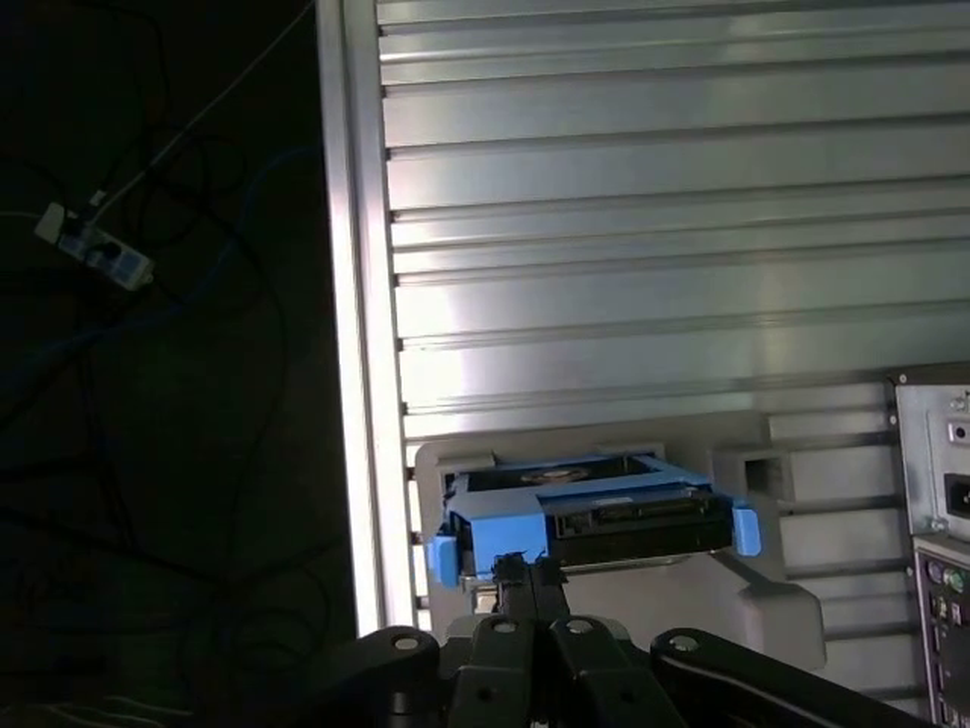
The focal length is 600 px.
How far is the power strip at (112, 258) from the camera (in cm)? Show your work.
True span ≈ 23.2 cm
Edges: (42, 217), (151, 281)
Span in pixels = √((151 - 42)² + (281 - 217)²) = 126 px
Depth = focal length · true span / span in pixels = 600 · 23.2 / 126 = 110.5 cm
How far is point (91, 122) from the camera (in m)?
1.152
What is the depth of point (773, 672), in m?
0.099
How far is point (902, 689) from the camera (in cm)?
36.6
